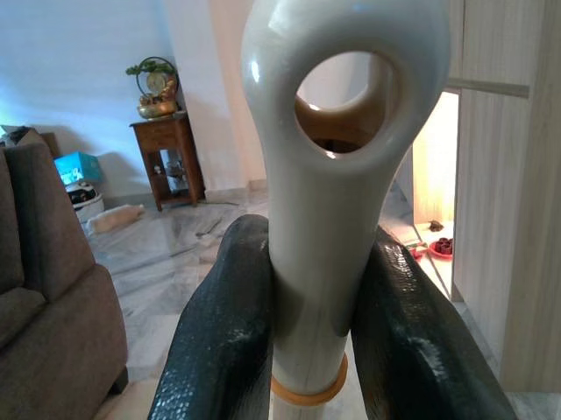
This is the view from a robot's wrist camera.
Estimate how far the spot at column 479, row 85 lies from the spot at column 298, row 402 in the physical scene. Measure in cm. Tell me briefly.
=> Close to 102.3 centimetres.
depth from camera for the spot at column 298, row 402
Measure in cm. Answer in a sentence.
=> I'd estimate 9.5 centimetres.
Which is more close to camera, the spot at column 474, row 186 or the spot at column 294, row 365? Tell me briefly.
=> Looks like the spot at column 294, row 365.
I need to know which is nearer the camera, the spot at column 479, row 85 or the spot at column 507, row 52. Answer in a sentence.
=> The spot at column 507, row 52 is in front.
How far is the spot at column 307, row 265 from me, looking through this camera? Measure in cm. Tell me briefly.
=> Roughly 6.7 centimetres.
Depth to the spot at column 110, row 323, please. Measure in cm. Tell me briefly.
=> Roughly 99.9 centimetres.
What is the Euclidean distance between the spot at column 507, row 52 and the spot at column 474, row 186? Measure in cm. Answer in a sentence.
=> It's about 36.3 centimetres.
